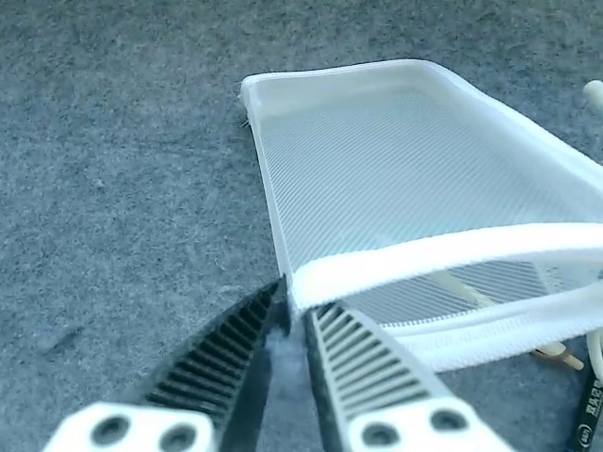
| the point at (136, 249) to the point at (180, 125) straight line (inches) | 4 |
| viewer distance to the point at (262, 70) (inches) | 12 |
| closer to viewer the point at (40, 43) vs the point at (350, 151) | point at (350, 151) |
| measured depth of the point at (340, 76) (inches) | 11 |
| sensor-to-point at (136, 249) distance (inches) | 11 |
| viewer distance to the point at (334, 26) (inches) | 12 |
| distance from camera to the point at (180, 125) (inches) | 12 |
